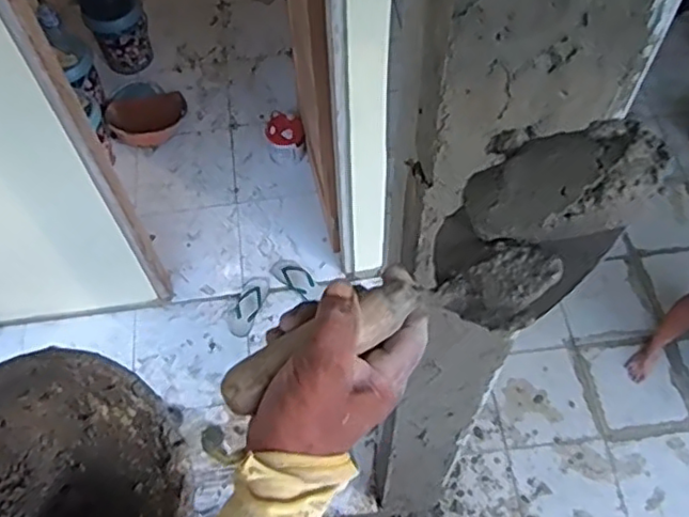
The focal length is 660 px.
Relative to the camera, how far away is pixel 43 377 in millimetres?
668

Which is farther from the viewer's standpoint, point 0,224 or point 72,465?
point 0,224

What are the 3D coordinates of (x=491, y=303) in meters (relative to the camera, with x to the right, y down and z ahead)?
(0.092, 0.028, 0.416)

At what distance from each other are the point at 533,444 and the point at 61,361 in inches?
96.02

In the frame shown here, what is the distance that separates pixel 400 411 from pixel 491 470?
1326 mm

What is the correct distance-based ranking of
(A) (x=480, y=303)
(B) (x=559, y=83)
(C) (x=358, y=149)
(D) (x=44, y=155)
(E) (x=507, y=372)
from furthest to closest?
1. (E) (x=507, y=372)
2. (D) (x=44, y=155)
3. (C) (x=358, y=149)
4. (B) (x=559, y=83)
5. (A) (x=480, y=303)

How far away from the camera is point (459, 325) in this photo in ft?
3.827

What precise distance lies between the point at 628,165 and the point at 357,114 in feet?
5.768

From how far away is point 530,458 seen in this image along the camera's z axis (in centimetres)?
271.4

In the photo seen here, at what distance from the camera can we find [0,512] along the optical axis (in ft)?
2.338

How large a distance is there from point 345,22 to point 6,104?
118.8 cm

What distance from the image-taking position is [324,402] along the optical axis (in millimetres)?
361

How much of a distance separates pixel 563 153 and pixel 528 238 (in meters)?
0.054

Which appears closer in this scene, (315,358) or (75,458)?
(315,358)

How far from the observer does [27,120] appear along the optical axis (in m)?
2.239

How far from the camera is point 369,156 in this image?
6.903 feet

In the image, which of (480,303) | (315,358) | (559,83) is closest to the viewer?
(315,358)

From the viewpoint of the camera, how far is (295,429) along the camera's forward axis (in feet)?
1.181

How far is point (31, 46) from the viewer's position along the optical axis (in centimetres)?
170.5

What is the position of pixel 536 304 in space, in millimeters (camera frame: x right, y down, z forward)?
(117, 28, 404)

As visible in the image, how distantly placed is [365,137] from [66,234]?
1353 mm

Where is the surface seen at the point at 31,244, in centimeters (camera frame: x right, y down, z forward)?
(-125.9, -5.8, 260.0)
